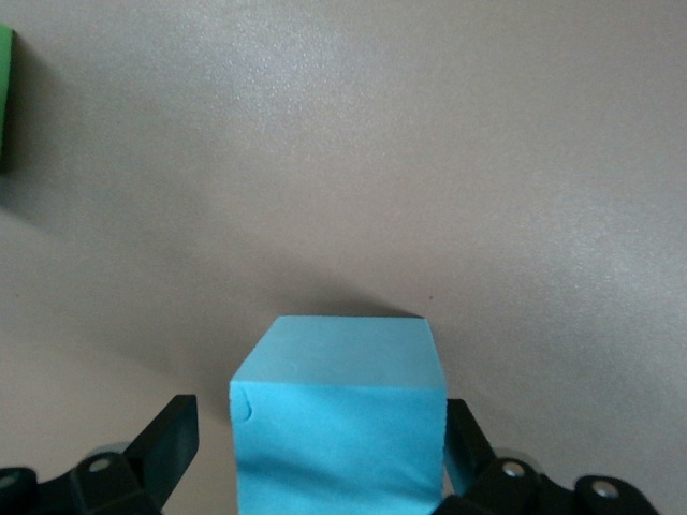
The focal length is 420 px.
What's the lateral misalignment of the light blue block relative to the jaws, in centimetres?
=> right 0.8 cm
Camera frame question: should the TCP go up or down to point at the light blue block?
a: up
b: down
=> a
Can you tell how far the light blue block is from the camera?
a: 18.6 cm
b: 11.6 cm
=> b
